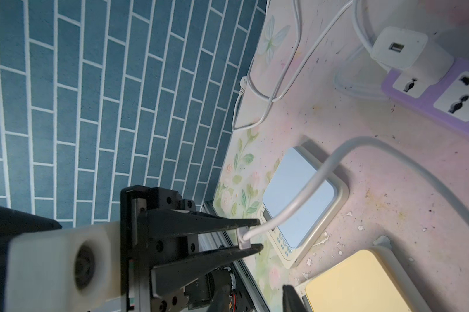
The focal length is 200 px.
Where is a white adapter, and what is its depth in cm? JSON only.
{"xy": [404, 50], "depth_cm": 17.3}
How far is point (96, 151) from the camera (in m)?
0.52
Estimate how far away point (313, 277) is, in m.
0.30
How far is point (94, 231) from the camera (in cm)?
10.7
